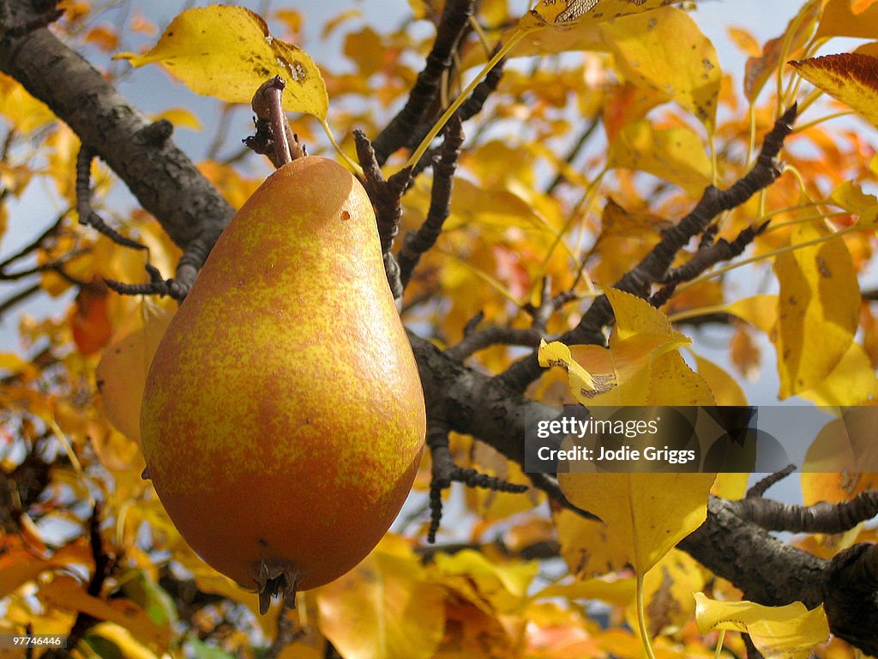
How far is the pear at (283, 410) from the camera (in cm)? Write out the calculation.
Edge pixels: (292, 161), (292, 597)
Actual size ≈ 9.3 cm
Size in pixels = 597 - 161 = 436 px
Focal length ≈ 1800 px
Depth = focal length · actual size / size in pixels = 1800 · 9.3 / 436 = 38.4 cm
